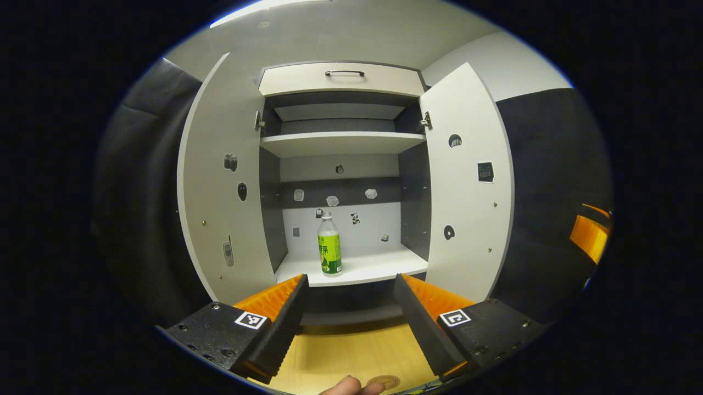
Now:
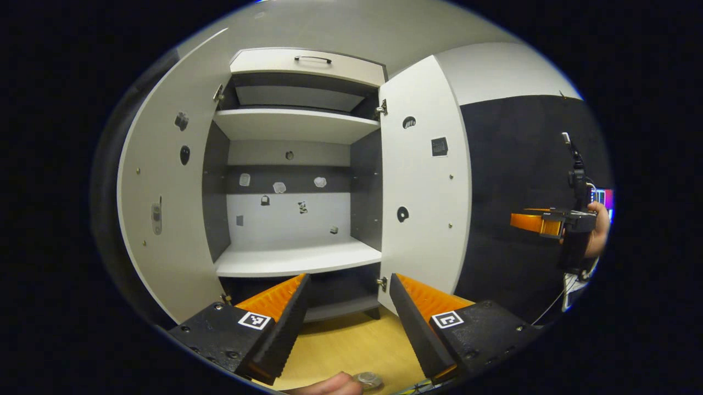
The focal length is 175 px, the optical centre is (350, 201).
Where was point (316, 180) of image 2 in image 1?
[367, 192]
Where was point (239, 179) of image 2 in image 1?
[294, 194]
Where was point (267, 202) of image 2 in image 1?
[321, 214]
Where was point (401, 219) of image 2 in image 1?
[447, 237]
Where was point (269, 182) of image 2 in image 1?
[322, 197]
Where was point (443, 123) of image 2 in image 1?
[489, 146]
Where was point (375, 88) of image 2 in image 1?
[416, 98]
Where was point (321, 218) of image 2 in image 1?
[372, 227]
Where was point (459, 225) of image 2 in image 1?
[497, 250]
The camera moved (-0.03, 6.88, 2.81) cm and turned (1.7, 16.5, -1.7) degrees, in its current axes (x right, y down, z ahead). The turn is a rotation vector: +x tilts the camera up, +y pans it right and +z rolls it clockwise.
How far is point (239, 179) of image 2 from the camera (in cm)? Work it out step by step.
In image 1: (294, 194)
Lens distortion: too large to triangulate
Depth ≈ 53.9 cm
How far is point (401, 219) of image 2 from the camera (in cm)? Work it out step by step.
In image 1: (447, 237)
Lens distortion: too large to triangulate
Depth ≈ 39.8 cm
